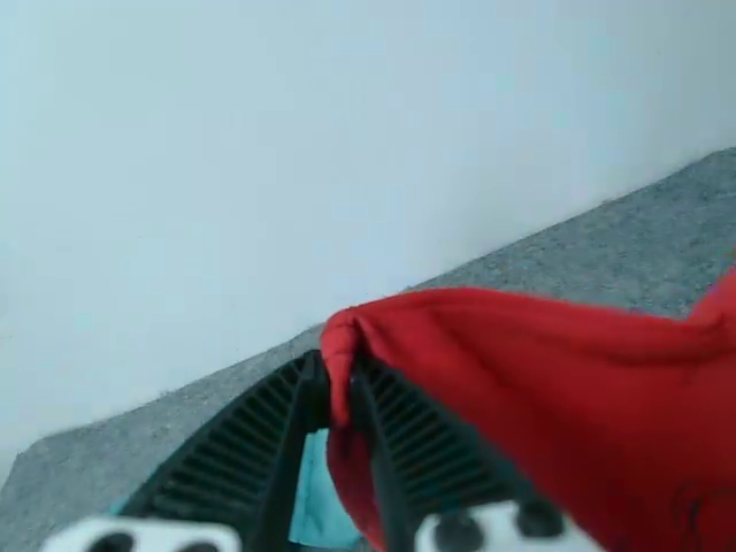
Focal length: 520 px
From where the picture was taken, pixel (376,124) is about 17.7 inches away.
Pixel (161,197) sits 17.9 inches from the camera.
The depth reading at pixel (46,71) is 15.4 inches.
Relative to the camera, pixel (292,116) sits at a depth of 17.1 inches.
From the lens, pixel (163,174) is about 17.5 inches away.
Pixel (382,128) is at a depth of 17.8 inches.
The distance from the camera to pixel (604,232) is 19.1 inches.
